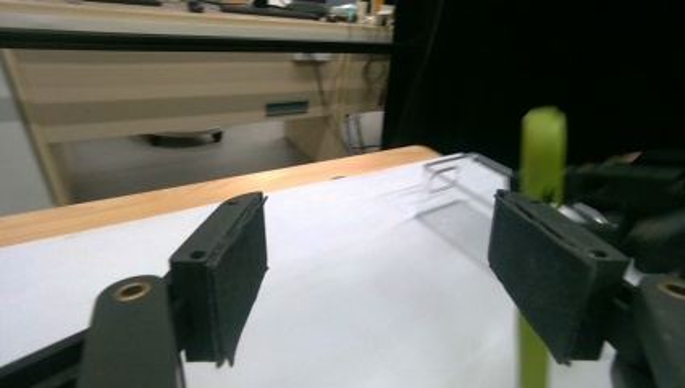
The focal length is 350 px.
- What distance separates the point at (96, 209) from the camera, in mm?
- 433 millimeters.
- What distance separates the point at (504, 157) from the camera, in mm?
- 1249 millimeters.
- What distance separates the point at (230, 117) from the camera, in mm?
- 1463 millimeters.
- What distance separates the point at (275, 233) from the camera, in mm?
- 398 millimeters.
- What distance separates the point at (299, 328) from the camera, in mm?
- 289 millimeters.
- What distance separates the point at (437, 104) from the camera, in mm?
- 1482 millimeters.
